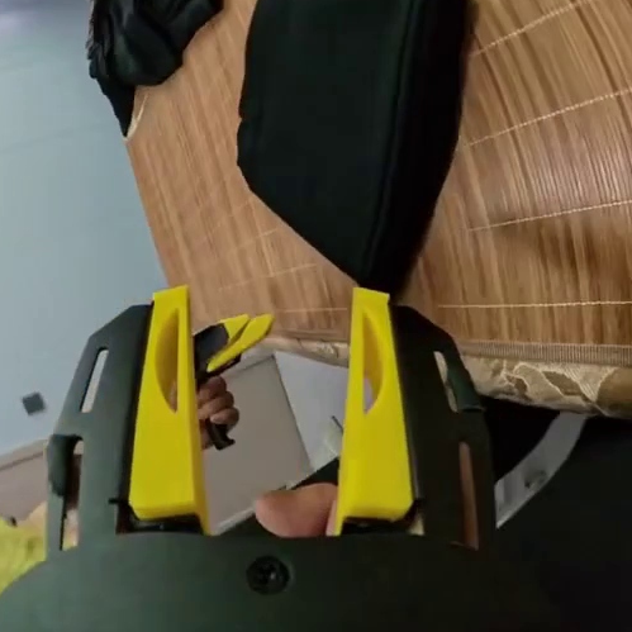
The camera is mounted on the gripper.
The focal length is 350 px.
Given the spot at pixel (469, 215) and the spot at pixel (323, 270), return the one farther from the camera.

The spot at pixel (323, 270).

Can you tell me which is farther away, the spot at pixel (369, 172) or the spot at pixel (52, 313)?

The spot at pixel (52, 313).

Check whether the distance from the camera to the spot at pixel (462, 194) exceeds 380 mm. (yes/no)

No.

depth from camera for the spot at pixel (432, 38)
In mm, please.

Approximately 218 mm.

Distance of the spot at pixel (52, 313) relative to the spot at pixel (432, 38)? In mm, please.

Approximately 1992 mm.

